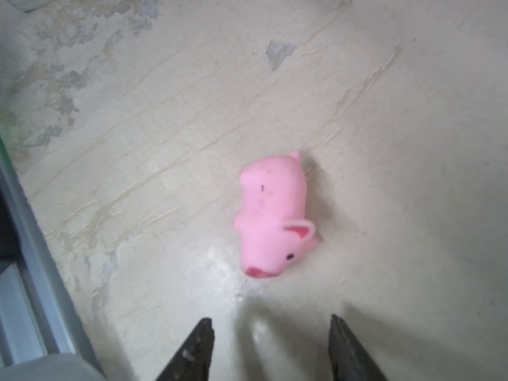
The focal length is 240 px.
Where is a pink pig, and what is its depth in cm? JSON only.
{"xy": [278, 236], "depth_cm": 8.7}
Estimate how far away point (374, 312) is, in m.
0.099
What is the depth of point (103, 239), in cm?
14.1
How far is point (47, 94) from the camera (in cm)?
18.2
